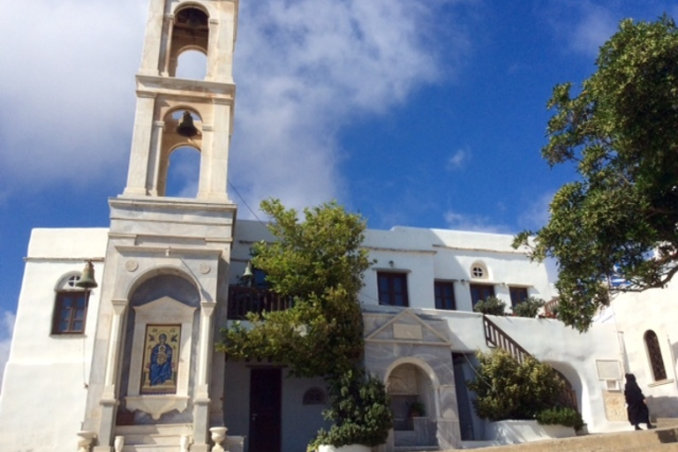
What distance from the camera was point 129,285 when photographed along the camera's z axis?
1545 centimetres

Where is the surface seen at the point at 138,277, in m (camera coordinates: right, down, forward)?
(-4.88, 1.26, 15.57)

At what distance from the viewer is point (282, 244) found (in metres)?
16.9

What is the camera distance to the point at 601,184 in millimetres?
11828

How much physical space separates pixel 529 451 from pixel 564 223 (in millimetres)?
4069

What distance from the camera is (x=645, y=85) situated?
9922 mm

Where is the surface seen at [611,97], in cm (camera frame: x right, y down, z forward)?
(433, -204, 1020)

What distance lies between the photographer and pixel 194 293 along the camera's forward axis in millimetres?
15898

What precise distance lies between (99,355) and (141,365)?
986mm

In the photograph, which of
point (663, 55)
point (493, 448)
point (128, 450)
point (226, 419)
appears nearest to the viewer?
point (663, 55)

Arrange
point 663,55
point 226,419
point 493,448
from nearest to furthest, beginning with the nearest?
point 663,55
point 493,448
point 226,419

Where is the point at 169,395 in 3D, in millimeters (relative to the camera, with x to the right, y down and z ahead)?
(-3918, 3918, 14773)

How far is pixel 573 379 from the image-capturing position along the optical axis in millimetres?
19094

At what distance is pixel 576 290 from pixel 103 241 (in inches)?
540

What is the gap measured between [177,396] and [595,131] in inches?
419

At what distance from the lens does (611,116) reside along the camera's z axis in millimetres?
10344

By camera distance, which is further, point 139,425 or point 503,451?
point 139,425

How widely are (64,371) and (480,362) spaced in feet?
37.6

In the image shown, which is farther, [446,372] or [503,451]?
[446,372]

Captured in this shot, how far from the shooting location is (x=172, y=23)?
19438 mm

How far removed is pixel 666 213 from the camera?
36.1 feet

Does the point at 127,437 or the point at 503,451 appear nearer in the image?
the point at 503,451

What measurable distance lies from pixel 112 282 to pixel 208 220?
114 inches
